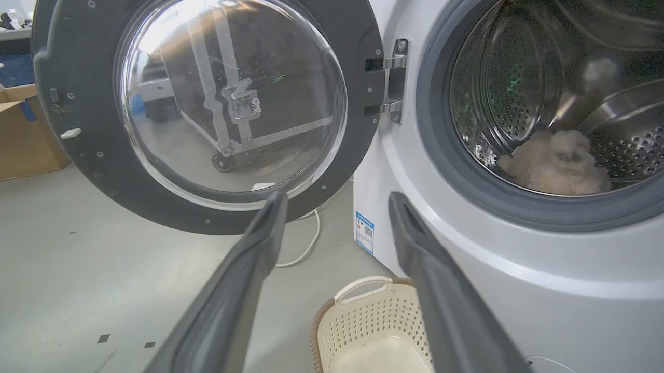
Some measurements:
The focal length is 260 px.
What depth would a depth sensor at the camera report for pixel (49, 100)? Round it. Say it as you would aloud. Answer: Twenty-seven centimetres.
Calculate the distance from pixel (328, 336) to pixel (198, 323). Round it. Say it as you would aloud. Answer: Forty-eight centimetres.
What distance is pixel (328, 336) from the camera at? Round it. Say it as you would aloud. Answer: Forty-seven centimetres.
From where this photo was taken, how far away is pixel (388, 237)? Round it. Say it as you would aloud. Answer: Sixty centimetres.
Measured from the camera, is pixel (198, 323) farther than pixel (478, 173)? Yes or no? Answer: No.
